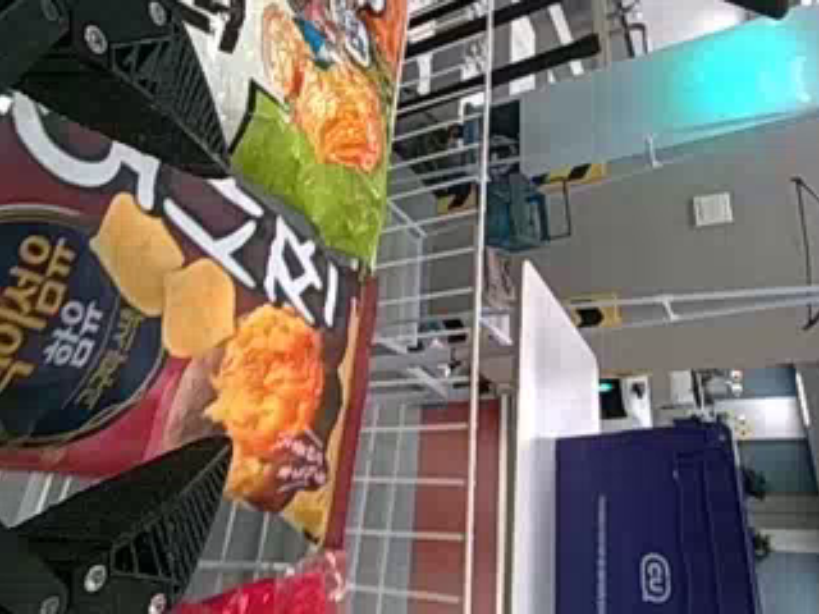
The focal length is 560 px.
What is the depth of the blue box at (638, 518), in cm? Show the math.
Actual size ≈ 33.1 cm
Opposite edges: (556, 518), (746, 518)
Apparent size = 746 - 556 = 190 px
Depth = focal length * actual size / apparent size = 560 * 33.1 / 190 = 97.6 cm
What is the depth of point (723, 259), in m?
1.959
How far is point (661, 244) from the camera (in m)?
2.100
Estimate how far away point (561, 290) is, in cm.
225.0
